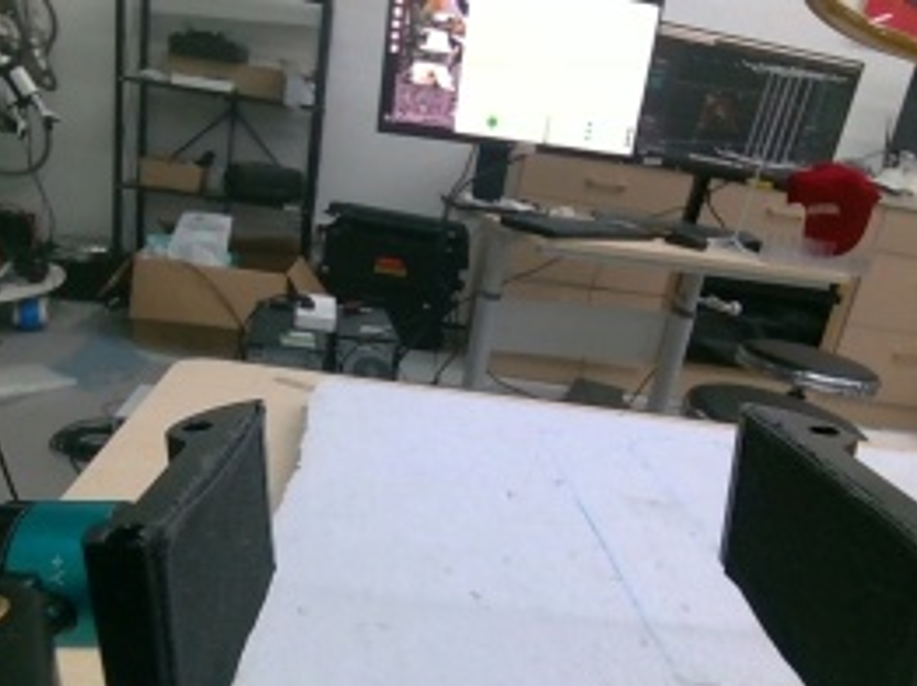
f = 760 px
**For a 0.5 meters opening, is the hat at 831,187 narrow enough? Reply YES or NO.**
YES

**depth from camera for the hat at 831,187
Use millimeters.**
1669 millimeters

